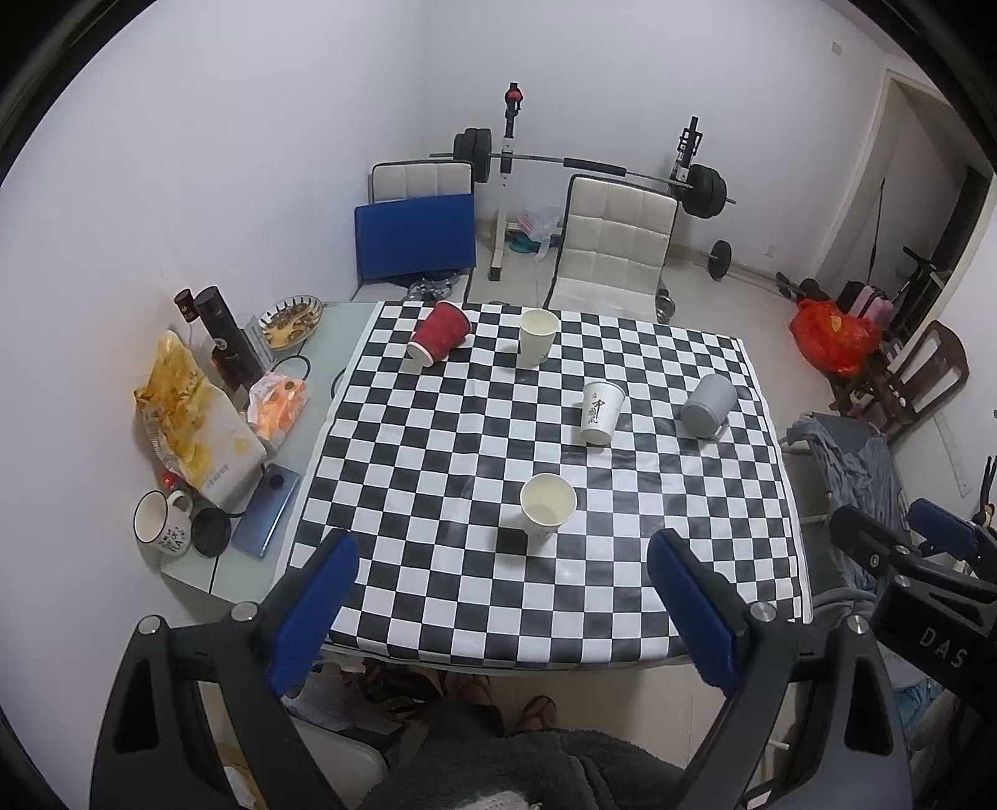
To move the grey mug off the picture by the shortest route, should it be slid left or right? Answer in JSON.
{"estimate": "right"}
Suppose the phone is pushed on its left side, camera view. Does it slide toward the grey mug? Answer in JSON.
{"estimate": "yes"}
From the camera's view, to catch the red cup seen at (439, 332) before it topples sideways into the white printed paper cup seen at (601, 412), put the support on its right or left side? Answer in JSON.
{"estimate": "right"}
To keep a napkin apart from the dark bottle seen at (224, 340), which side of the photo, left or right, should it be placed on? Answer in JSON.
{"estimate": "right"}
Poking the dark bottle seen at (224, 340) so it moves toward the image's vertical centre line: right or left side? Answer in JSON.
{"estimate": "left"}
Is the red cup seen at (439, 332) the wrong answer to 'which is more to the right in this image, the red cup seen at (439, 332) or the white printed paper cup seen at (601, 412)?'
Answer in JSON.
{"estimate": "yes"}
